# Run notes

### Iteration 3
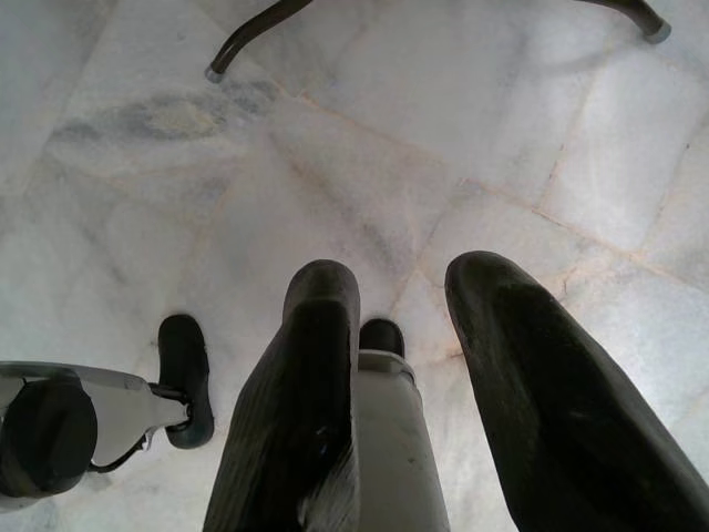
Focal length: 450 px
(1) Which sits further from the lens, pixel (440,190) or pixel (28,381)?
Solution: Pixel (440,190)
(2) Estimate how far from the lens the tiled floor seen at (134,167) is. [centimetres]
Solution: Roughly 69.1 cm
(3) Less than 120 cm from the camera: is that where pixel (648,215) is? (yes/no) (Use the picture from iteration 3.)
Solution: Yes

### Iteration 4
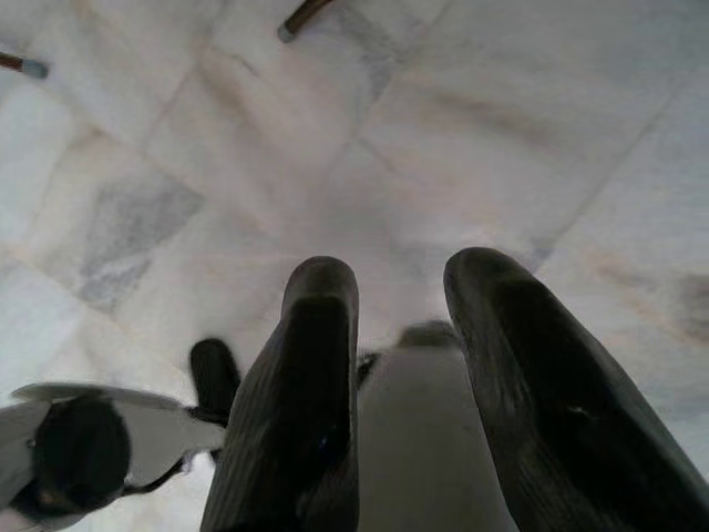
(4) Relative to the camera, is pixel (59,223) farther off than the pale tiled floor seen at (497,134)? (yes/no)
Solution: Yes
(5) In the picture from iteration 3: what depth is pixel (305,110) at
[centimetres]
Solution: Roughly 65.8 cm
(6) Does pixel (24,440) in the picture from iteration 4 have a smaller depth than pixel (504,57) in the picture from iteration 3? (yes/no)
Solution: Yes
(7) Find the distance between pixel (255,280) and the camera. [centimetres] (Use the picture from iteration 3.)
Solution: Roughly 65.6 cm
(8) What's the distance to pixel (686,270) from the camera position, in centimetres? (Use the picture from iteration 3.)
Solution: Roughly 59.0 cm
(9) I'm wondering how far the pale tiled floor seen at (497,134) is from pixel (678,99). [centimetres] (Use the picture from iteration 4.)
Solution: Roughly 23.5 cm
